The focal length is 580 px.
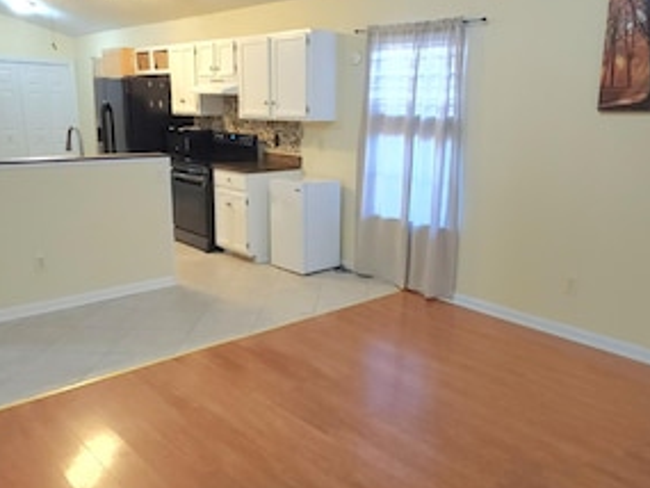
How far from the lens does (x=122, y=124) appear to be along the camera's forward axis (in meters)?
7.06

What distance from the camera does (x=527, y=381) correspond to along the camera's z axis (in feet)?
10.4

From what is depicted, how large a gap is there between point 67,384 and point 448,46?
3263 mm

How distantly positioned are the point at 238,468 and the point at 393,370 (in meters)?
1.20

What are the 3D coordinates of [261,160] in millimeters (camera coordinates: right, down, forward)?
(-624, -823, 5796)

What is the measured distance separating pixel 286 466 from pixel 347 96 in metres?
3.43

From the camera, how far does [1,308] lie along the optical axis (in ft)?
12.8

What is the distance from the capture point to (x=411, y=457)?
8.08ft

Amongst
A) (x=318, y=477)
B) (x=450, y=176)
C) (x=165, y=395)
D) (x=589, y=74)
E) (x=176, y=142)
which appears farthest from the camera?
(x=176, y=142)

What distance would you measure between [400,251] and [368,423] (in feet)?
7.08

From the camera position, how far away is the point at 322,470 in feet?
7.75

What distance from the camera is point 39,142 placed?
8691 millimetres

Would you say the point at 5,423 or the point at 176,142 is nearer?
the point at 5,423

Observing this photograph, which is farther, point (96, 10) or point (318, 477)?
point (96, 10)

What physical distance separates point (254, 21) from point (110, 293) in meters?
3.02

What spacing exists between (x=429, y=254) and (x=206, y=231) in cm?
240

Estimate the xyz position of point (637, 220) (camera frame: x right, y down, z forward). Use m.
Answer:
(1.88, -0.14, 3.41)

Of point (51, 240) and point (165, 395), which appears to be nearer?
point (165, 395)

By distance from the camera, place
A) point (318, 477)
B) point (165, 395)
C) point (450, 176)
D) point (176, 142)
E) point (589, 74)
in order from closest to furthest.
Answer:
point (318, 477) < point (165, 395) < point (589, 74) < point (450, 176) < point (176, 142)

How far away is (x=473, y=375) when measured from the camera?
326cm

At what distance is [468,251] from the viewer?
14.2 feet

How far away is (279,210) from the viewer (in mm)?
5182
